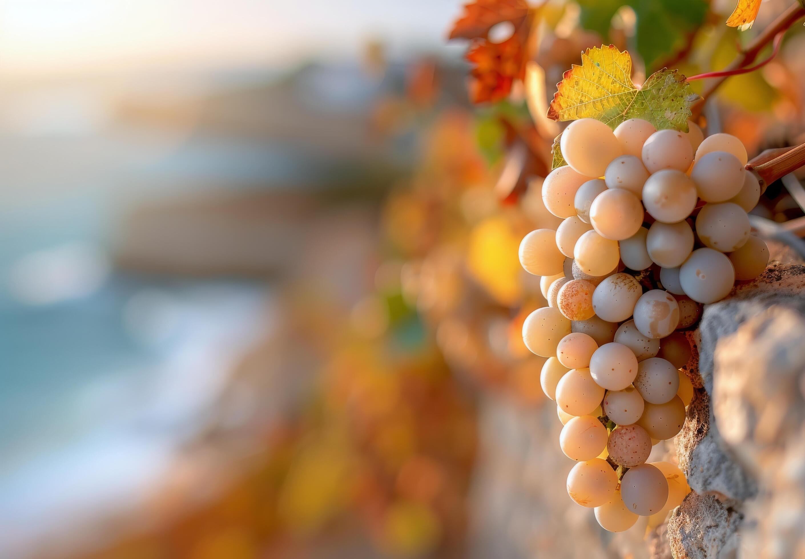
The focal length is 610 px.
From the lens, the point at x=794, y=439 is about 17 cm away.
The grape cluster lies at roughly 20 cm from the camera.
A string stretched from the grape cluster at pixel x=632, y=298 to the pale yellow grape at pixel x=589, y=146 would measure 5 cm.
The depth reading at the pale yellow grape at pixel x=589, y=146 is 19 cm.
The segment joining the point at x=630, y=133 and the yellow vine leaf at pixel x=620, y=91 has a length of 2 cm.
